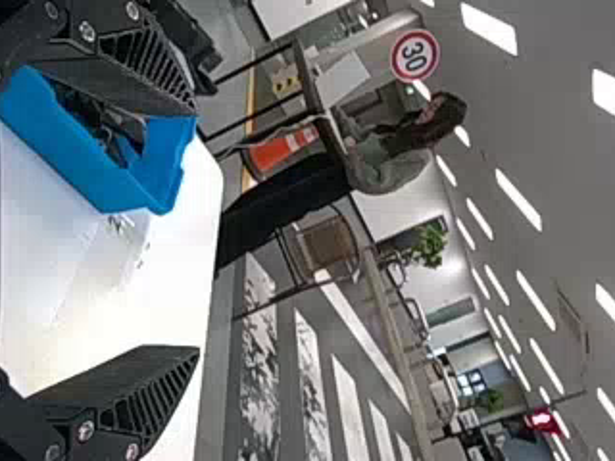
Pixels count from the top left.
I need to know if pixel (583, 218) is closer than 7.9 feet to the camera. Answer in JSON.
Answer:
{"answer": false}
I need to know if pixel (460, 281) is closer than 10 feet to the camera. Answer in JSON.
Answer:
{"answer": false}
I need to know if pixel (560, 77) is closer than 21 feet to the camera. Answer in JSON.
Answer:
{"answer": true}
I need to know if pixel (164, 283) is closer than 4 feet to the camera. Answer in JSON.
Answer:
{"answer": true}
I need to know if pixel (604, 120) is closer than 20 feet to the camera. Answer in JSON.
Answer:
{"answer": true}
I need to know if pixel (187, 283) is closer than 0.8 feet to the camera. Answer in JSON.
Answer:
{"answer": false}
